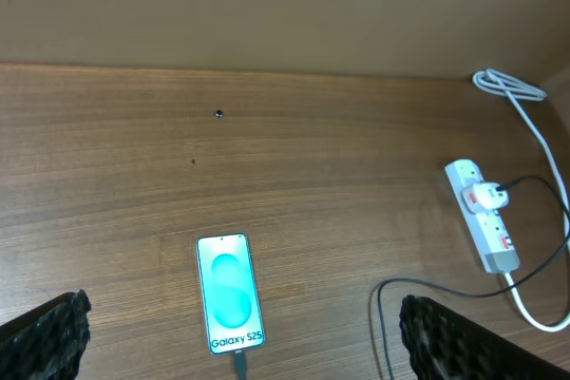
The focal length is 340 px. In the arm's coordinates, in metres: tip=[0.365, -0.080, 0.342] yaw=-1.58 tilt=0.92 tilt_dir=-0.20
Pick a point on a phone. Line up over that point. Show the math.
Phone: at (232, 312)
Going straight down, the gripper lands at: (174, 339)
Gap right in the picture ≈ 0.069 m
Gap up in the picture ≈ 0.033 m
Picture right, in the arm's axes = (cos(yaw), sin(yaw)) = (cos(-1.58), sin(-1.58)) = (-0.009, -1.000)
Picture up, in the arm's axes = (-sin(yaw), cos(yaw)) = (1.000, -0.009)
Move = gap right · picture right + gap up · picture up = 0.069 · (-0.009, -1.000) + 0.033 · (1.000, -0.009) = (0.032, -0.069) m
New position = tip + move = (0.365, -0.080) + (0.032, -0.069) = (0.397, -0.149) m
Length of the move = √(0.032² + (-0.069)²) = 0.076 m
Already lined up (within 0.02 m)? 0.076 ≥ 0.02, so no
